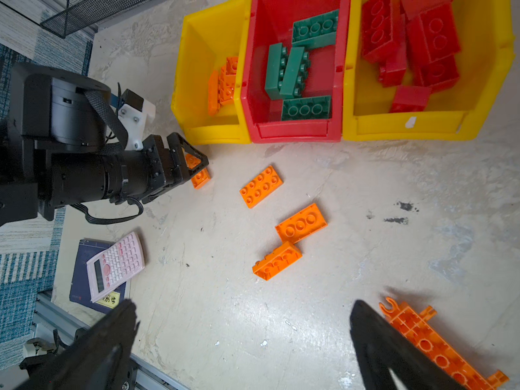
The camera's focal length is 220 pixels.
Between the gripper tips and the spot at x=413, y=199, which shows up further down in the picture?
the gripper tips
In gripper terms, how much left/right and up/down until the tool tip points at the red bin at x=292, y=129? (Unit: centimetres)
right: 6.8 cm and up: 2.7 cm
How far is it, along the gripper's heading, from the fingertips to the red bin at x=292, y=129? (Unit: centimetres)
22.8 cm
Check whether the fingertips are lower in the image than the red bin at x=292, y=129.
yes
